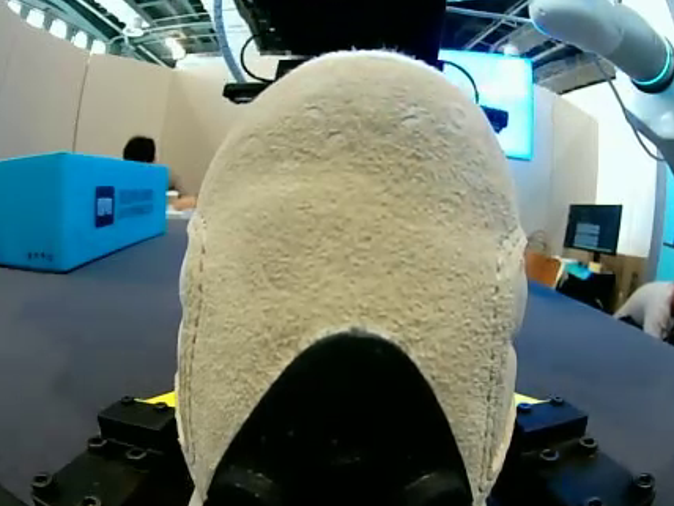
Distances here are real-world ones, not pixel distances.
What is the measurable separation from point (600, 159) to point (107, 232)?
11.687 ft

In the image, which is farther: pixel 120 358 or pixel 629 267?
pixel 629 267

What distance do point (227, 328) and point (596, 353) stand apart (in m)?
0.283

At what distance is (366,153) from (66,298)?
31.4cm

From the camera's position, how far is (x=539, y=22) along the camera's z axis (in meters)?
0.315

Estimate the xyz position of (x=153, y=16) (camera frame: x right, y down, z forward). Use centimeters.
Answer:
(-287.5, -367.0, 361.1)

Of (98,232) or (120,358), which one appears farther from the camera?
(98,232)

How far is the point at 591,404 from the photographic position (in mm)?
138

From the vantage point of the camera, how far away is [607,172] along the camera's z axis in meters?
2.295

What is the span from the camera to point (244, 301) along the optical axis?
0.051 metres

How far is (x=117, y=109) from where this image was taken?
1912 millimetres

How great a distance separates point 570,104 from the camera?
6.998ft

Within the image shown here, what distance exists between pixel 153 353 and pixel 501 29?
493.1 cm

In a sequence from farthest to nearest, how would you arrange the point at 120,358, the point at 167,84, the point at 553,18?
the point at 167,84 > the point at 553,18 > the point at 120,358

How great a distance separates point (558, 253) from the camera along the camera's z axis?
2.295 m

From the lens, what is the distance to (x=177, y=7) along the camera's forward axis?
3.497 meters

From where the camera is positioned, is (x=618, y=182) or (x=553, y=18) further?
(x=618, y=182)

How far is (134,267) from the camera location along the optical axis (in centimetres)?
36.2

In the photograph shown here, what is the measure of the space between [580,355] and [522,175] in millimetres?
2259

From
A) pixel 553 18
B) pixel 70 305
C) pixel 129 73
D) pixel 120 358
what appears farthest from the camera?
pixel 129 73

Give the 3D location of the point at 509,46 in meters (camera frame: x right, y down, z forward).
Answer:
(2.273, -2.765, 3.376)

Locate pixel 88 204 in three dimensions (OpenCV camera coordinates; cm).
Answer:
(-32.2, -6.4, 34.2)

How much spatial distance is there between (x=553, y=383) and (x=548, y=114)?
8.868ft
